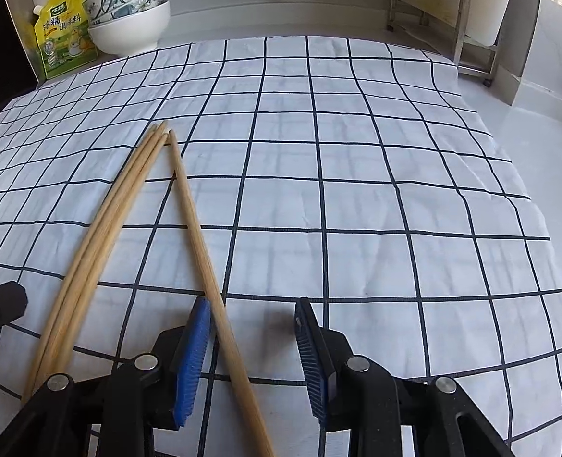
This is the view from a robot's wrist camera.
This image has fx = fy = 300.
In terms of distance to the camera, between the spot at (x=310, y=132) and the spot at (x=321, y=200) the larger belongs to the spot at (x=310, y=132).
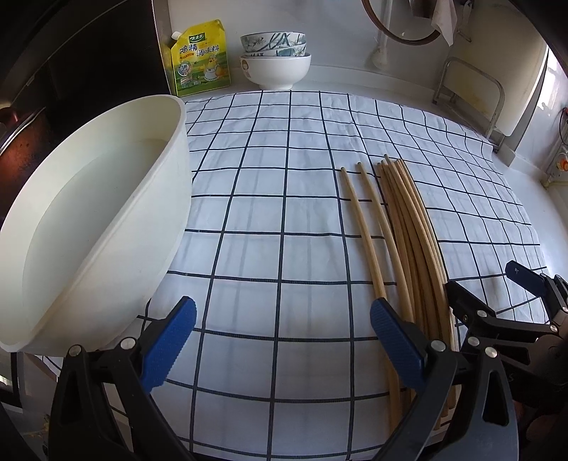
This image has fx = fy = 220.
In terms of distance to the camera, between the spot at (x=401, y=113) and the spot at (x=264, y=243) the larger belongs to the spot at (x=401, y=113).
